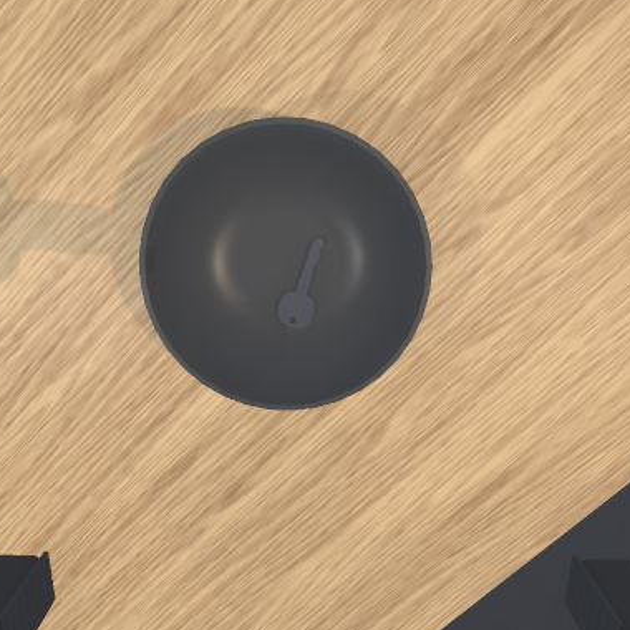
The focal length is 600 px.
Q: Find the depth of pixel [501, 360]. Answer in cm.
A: It's about 36.8 centimeters away.
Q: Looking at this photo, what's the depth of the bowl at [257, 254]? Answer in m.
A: It's 0.348 meters away.
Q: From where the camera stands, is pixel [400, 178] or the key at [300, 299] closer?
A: Pixel [400, 178], by the look of it.
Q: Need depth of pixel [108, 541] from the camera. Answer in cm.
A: Roughly 39.1 centimeters from the viewpoint.
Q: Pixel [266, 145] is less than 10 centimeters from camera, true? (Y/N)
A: N
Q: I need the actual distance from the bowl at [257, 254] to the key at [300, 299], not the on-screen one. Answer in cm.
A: roughly 3.6 centimeters
